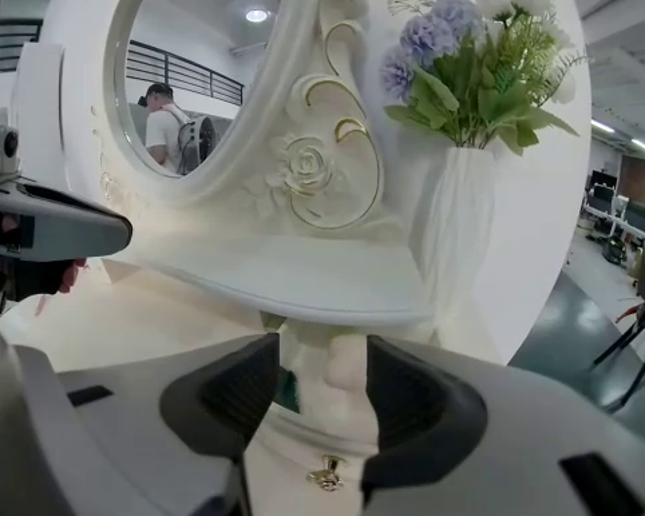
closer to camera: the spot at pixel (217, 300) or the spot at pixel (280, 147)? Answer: Looking at the spot at pixel (217, 300) and the spot at pixel (280, 147), the camera sits closer to the spot at pixel (280, 147).
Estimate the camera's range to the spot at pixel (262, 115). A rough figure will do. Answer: The z-distance from the camera to the spot at pixel (262, 115) is 201 millimeters.
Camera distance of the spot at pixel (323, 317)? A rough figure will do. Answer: In this image, the depth of the spot at pixel (323, 317) is roughly 155 millimeters.
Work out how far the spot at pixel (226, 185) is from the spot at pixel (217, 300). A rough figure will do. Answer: The real-world distance between the spot at pixel (226, 185) and the spot at pixel (217, 300) is approximately 181 millimeters.
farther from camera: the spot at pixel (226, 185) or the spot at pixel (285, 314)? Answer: Depth comparison of the spot at pixel (226, 185) and the spot at pixel (285, 314): the farther is the spot at pixel (226, 185).
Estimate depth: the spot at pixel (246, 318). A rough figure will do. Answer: Along the camera's viewing axis, the spot at pixel (246, 318) is 268 millimeters out.
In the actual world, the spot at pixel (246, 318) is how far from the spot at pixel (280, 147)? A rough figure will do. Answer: The distance separating the spot at pixel (246, 318) and the spot at pixel (280, 147) is roughly 232 millimeters.
